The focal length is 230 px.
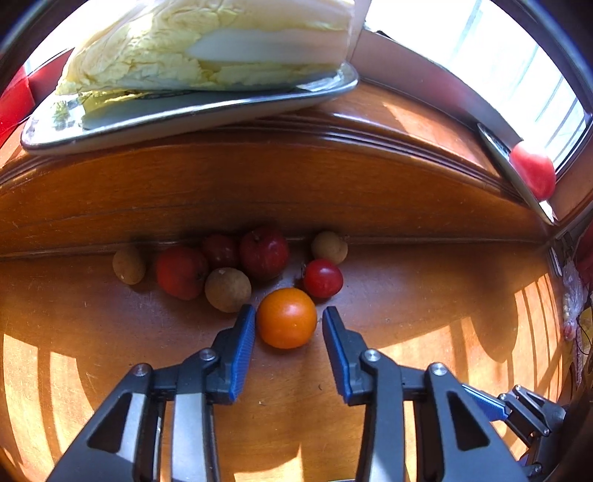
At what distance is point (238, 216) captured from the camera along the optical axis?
0.433 ft

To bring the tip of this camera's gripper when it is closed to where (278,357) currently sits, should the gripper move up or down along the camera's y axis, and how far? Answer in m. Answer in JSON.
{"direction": "down", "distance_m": 0.029}

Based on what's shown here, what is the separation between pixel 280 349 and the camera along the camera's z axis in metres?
0.131

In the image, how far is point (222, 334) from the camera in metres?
0.094

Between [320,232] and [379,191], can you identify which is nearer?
[379,191]

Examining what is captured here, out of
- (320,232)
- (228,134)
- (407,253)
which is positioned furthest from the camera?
(407,253)

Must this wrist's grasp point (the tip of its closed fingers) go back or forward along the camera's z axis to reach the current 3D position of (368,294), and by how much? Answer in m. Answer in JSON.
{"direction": "forward", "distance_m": 0.028}

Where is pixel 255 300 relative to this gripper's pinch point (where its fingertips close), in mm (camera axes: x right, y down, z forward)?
(-20, -5, 12)

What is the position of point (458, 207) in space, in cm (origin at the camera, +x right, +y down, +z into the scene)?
(14.6, -3.9, 15.0)

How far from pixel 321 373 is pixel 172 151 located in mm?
147

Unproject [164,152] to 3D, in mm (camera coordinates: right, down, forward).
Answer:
(-54, -44, 82)

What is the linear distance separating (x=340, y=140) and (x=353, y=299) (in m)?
0.107

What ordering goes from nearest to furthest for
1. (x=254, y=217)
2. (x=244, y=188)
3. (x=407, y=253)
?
1. (x=244, y=188)
2. (x=254, y=217)
3. (x=407, y=253)

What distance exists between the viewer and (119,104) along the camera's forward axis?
2.60 inches

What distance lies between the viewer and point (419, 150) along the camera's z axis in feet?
0.346

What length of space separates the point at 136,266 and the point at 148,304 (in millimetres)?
26

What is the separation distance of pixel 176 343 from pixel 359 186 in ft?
0.471

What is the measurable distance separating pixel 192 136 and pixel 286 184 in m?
0.053

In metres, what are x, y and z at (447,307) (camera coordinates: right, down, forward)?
(0.149, 0.050, 0.167)

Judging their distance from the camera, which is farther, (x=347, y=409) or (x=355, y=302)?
(x=355, y=302)

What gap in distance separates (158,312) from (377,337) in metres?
0.149

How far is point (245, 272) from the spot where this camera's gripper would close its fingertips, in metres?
0.037

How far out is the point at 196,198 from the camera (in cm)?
11.3

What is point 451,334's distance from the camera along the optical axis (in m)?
0.155

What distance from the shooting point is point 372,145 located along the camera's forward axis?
0.324 feet

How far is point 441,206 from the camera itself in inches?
5.75

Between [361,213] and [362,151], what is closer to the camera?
[362,151]
